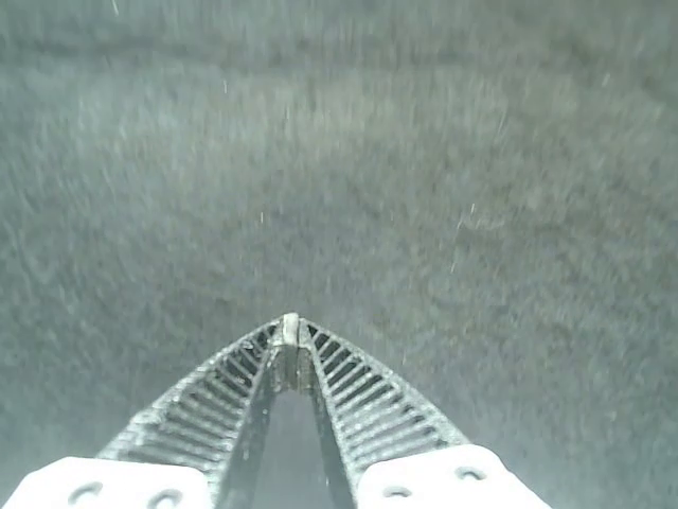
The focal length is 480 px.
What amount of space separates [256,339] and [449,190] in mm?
76

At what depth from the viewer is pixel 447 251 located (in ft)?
0.474

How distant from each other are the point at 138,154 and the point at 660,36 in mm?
180

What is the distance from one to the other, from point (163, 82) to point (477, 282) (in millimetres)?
113

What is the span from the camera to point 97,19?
5.98 inches

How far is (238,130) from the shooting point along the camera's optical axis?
14.8cm

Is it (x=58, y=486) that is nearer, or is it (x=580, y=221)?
(x=58, y=486)

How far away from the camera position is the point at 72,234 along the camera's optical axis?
5.46 inches

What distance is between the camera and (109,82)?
5.83 inches

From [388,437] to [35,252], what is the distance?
11.2 cm

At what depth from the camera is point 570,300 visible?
0.474 ft

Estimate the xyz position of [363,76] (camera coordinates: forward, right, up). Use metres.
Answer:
(0.154, 0.011, 0.054)

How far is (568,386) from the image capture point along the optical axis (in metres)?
0.139

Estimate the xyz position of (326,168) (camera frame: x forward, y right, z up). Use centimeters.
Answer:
(14.7, -0.1, 2.4)

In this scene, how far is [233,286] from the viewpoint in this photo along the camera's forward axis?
13.9 cm

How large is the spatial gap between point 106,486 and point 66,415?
0.071 metres

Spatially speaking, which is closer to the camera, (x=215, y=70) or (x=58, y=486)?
(x=58, y=486)

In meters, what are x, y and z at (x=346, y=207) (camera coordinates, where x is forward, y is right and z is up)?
(0.145, 0.005, 0.012)

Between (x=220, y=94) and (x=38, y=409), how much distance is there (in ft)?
0.338

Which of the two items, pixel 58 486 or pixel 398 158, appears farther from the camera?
pixel 398 158

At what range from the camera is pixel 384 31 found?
15.8 cm
